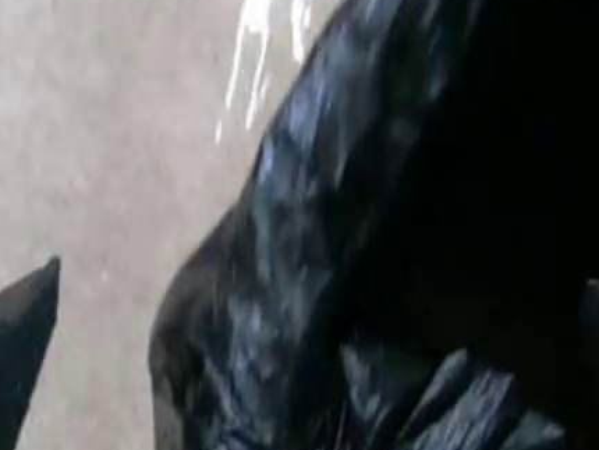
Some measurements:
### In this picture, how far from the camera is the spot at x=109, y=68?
17.4 inches

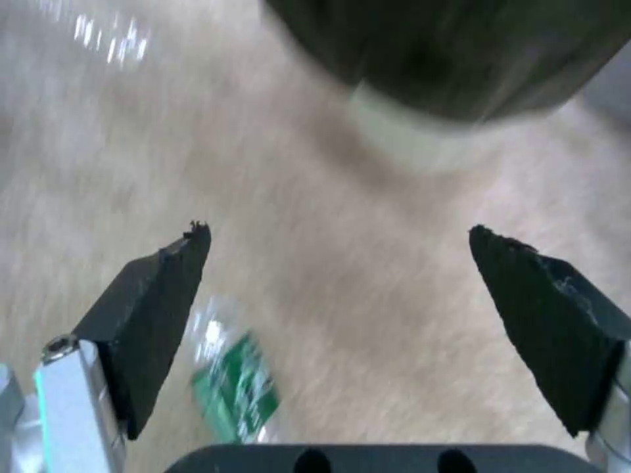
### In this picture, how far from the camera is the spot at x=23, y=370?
10.3 inches

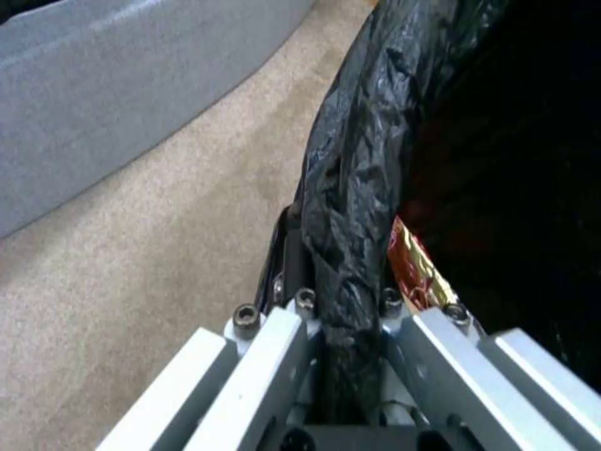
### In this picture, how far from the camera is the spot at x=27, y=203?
15.7 inches

